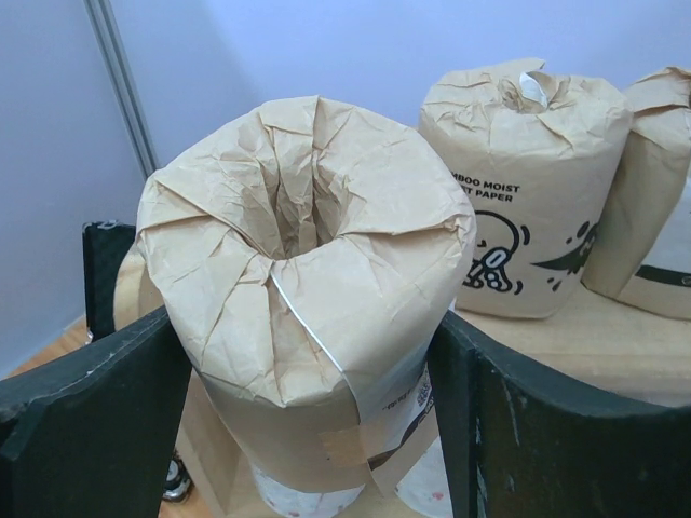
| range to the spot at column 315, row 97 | 5 inches |
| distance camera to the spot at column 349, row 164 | 5 inches |
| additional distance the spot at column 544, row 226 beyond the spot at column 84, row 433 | 6 inches |
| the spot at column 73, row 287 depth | 36 inches |
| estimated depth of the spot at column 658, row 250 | 10 inches |
